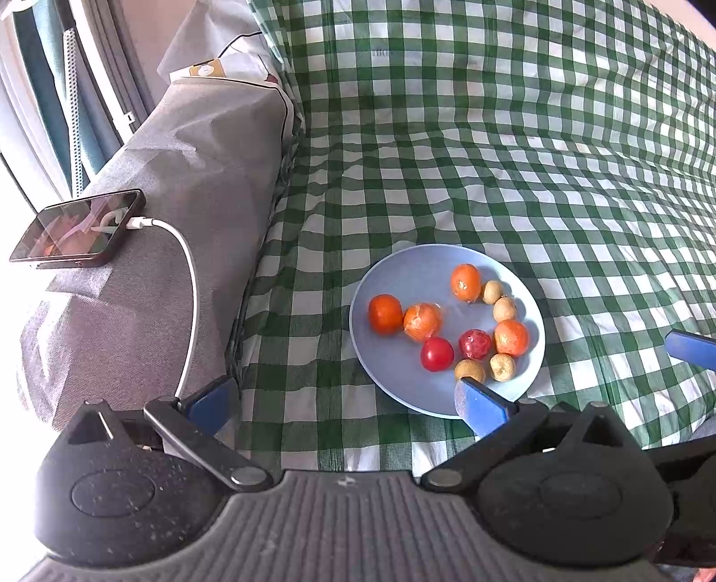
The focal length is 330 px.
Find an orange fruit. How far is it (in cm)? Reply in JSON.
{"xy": [384, 308], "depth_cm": 30.4}
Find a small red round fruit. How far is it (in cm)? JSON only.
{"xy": [436, 352], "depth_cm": 28.4}
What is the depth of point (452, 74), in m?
0.498
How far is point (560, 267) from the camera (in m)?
0.368
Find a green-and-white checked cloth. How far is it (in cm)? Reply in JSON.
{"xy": [543, 136], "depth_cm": 53.4}
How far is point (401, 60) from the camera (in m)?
0.485
